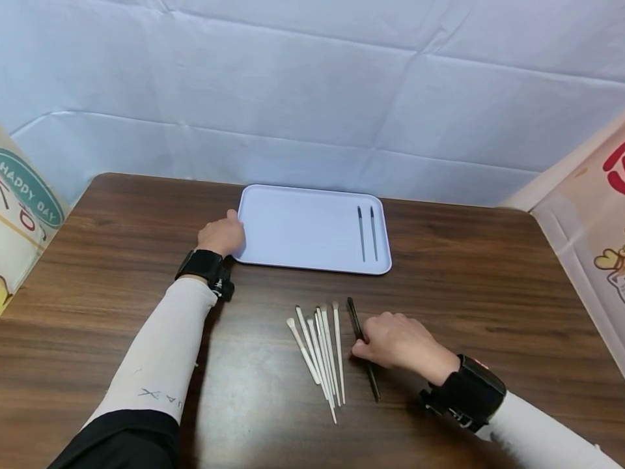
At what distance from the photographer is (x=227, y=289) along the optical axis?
1.661 ft

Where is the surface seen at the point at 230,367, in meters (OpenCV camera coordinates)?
(-0.126, 0.226, 0.467)

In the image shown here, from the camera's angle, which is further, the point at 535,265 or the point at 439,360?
the point at 535,265

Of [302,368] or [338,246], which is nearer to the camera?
[302,368]

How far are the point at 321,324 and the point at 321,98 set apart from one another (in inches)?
16.27

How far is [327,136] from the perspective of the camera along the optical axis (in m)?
0.583

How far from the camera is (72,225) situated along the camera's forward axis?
58.1cm

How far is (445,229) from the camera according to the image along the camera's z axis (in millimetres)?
695

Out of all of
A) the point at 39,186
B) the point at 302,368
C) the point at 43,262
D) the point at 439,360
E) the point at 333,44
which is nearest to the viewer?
the point at 439,360

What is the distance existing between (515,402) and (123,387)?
415 mm

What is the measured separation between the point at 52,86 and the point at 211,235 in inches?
15.27

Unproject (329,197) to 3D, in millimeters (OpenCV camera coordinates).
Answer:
(38, -93, 718)

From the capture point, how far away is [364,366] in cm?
49.2

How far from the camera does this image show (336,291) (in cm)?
56.6

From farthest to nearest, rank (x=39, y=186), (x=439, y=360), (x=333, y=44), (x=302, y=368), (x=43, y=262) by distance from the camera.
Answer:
1. (x=39, y=186)
2. (x=43, y=262)
3. (x=302, y=368)
4. (x=333, y=44)
5. (x=439, y=360)

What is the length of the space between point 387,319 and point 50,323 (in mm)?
524

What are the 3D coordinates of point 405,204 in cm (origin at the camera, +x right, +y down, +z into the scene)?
(20.7, -7.4, 72.1)

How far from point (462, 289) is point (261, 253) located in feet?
1.247

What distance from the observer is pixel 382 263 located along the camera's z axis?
60.6 centimetres

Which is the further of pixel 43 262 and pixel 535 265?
pixel 535 265

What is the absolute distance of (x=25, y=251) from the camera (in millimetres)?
540

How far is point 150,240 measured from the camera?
587 millimetres

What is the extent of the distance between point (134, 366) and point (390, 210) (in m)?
0.566
